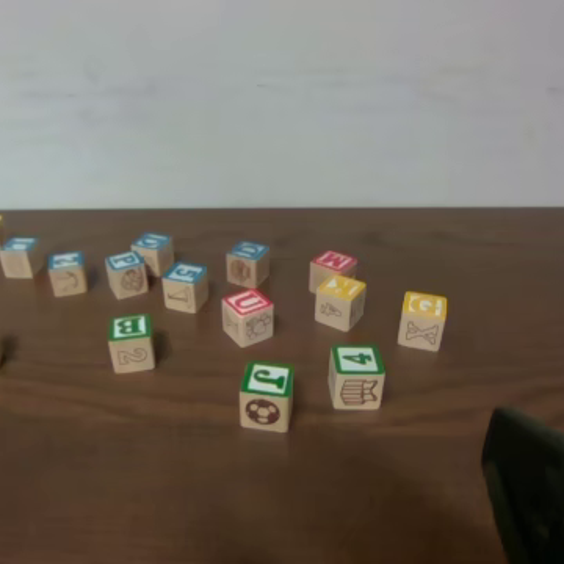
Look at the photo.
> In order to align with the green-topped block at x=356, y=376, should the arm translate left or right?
right
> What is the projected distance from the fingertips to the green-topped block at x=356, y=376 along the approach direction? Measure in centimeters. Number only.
19
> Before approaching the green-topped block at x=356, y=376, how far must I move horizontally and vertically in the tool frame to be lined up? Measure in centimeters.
right: 9; down: 12
